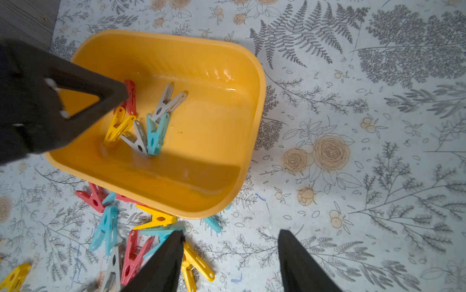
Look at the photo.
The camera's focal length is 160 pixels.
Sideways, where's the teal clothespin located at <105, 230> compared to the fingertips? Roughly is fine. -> 16 centimetres left.
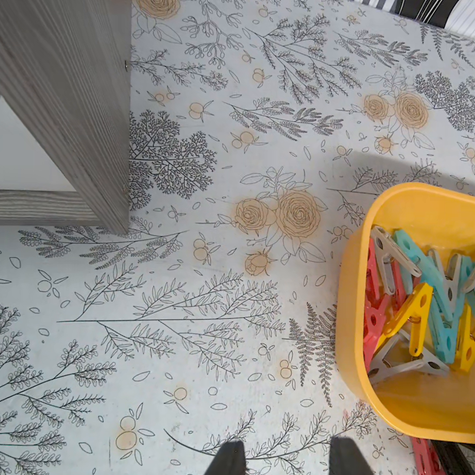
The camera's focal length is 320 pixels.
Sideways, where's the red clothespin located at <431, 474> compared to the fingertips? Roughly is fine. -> 12 centimetres right.
